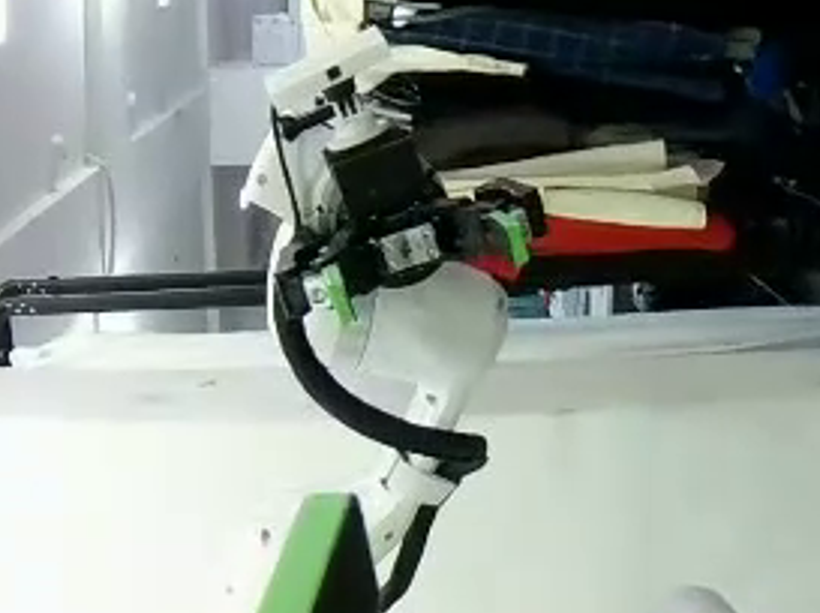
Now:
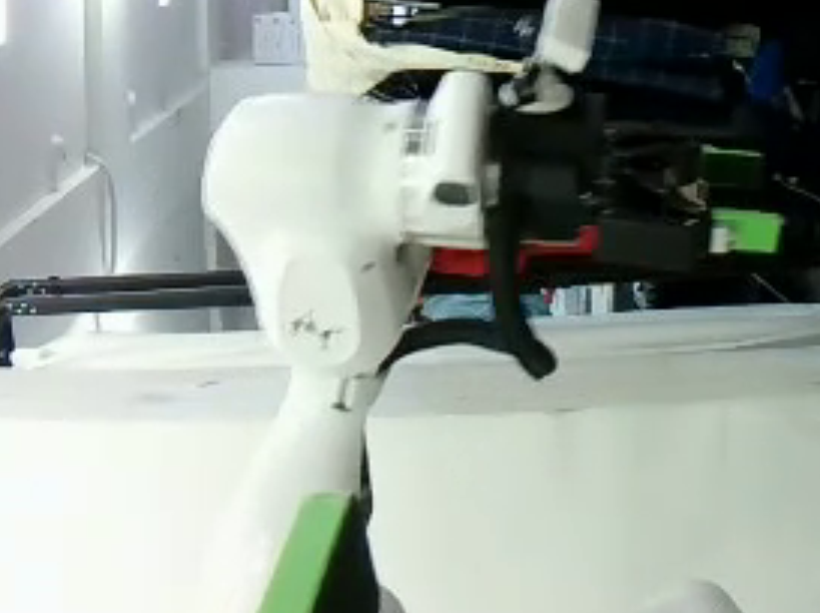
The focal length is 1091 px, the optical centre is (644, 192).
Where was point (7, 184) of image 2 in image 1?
[7, 184]
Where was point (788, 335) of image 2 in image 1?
[787, 337]
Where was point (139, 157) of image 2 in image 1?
[139, 158]
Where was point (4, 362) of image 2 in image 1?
[3, 361]
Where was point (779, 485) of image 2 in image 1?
[778, 487]
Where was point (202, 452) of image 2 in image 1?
[202, 452]
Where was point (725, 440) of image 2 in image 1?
[724, 442]
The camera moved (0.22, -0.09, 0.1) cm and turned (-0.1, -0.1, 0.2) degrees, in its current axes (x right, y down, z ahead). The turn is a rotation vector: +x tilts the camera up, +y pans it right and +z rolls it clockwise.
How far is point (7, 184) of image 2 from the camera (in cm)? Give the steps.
Same point in image 1: (7, 184)
Lens distortion: too large to triangulate
Depth ≈ 277.1 cm
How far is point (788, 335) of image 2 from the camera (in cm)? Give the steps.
Same point in image 1: (787, 337)
Lens distortion: small
With the camera's turn undone = (787, 337) rotated by (0.1, 0.1, -0.2) degrees = (789, 335)
Parallax in x = 789 − 788 = 1 px, too small to triangulate
Depth ≈ 234.9 cm
